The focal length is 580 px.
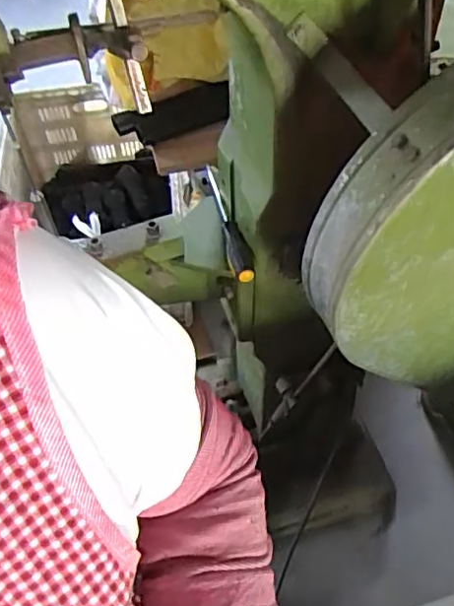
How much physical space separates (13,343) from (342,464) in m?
1.28

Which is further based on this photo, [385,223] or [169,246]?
[169,246]

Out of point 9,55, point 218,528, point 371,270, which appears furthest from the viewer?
point 371,270

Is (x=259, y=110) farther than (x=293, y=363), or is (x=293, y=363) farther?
(x=293, y=363)

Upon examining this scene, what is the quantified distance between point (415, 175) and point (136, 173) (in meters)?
1.49

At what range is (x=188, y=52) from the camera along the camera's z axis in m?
1.01

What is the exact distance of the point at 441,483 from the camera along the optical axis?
148.3 cm

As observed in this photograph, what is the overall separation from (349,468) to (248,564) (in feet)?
3.54

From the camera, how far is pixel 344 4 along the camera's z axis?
57.3 centimetres

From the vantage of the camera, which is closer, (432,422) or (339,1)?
(339,1)

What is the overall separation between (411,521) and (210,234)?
1.03 metres

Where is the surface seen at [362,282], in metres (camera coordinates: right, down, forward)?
(0.125, -0.019, 0.545)

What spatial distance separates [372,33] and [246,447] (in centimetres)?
42.1

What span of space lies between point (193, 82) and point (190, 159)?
15.9cm

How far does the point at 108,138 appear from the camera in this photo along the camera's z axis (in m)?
1.92

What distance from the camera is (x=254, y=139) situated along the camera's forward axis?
71.4 centimetres

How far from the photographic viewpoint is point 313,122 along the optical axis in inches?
24.81

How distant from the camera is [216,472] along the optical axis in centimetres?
36.7

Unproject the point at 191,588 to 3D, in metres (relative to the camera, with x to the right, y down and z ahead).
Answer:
(-0.022, 0.175, 0.346)

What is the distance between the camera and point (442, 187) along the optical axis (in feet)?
1.59

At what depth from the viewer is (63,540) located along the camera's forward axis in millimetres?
225

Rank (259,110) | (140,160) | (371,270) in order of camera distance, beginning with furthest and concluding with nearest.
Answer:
1. (140,160)
2. (259,110)
3. (371,270)

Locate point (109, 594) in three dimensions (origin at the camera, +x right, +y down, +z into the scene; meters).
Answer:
(-0.050, 0.124, 0.239)
